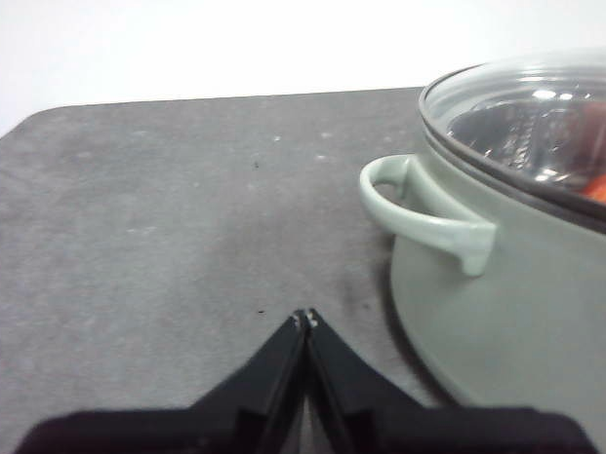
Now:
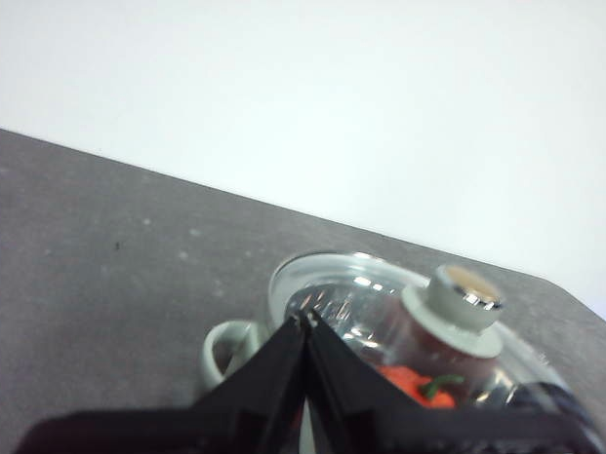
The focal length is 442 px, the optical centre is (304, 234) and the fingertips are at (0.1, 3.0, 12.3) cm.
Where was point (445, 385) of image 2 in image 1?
out of view
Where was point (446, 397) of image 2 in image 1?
out of view
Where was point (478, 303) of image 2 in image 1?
out of view
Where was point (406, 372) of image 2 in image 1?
out of view
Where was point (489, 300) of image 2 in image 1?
out of view
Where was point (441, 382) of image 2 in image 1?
out of view
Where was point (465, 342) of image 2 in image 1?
out of view
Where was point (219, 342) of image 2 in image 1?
[378, 180]
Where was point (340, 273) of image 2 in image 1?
[510, 90]
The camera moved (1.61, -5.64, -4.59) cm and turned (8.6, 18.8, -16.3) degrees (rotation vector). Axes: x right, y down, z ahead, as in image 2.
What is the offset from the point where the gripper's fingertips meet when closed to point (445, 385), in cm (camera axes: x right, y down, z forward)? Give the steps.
Same point in image 1: out of view, so can't triangulate
Depth ≈ 27.4 cm
Right of the camera ≈ 8.6 cm
Down from the camera ≈ 9.3 cm
From the fingertips = (right, down, depth) - fingertips = (8.6, 9.3, 27.4) - (0.1, 3.0, 12.3) = (8.5, 6.3, 15.1) cm
Would the fingertips close on that exact spot? no
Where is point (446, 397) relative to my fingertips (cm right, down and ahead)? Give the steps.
Same point in image 1: out of view, so can't triangulate
Depth ≈ 26.9 cm
Right of the camera ≈ 8.5 cm
Down from the camera ≈ 9.8 cm
From the fingertips = (right, down, depth) - fingertips = (8.5, 9.8, 26.9) - (0.1, 3.0, 12.3) = (8.4, 6.8, 14.6) cm
Would the fingertips close on that exact spot? no
